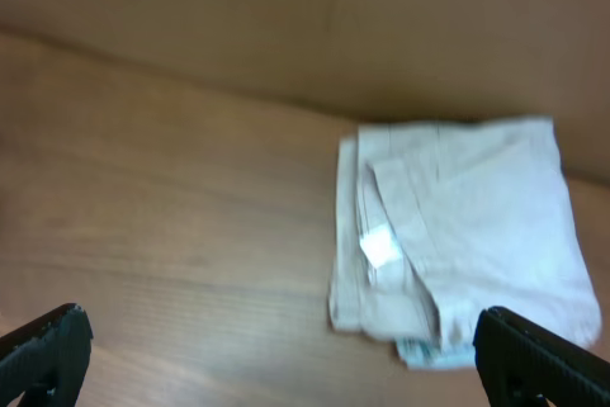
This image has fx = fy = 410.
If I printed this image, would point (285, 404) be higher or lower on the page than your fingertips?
lower
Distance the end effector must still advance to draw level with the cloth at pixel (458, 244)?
30.8 cm
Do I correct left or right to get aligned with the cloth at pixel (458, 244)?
right
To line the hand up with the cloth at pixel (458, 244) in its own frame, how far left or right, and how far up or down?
19.1 cm right; 18.2 cm down
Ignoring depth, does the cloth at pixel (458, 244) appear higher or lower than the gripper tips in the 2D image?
higher
